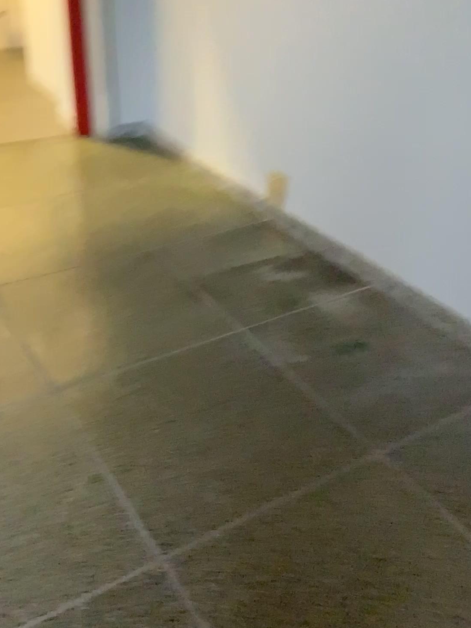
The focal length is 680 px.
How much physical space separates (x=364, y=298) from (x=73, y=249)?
3.97 ft

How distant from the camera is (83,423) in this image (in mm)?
1960

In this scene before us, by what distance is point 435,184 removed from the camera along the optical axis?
2318 millimetres

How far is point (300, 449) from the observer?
192 centimetres

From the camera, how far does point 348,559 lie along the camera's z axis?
161 cm

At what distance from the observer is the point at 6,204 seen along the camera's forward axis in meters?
3.20

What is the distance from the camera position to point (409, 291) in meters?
2.55

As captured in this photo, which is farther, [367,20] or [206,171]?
[206,171]

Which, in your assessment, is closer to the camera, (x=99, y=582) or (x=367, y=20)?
(x=99, y=582)

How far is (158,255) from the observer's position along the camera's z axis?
9.31 ft

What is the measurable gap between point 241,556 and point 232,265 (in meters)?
1.42

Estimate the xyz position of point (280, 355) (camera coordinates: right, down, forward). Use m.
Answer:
(0.15, 0.14, 2.29)

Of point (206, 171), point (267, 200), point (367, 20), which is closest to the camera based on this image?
point (367, 20)

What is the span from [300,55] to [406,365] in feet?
4.33

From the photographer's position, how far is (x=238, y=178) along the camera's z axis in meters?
3.32

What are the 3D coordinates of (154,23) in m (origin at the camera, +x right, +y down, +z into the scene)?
(-0.43, -1.56, 3.63)

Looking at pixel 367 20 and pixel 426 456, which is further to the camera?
pixel 367 20

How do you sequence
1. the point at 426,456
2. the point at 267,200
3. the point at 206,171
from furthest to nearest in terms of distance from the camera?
the point at 206,171 > the point at 267,200 > the point at 426,456

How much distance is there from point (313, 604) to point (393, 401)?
0.78 m

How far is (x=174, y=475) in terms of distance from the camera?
71.3 inches

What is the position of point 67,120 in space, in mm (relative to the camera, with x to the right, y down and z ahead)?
(-1024, -1182, 4126)

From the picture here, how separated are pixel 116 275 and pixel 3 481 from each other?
1.11 meters

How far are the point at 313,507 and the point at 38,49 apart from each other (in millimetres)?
3632
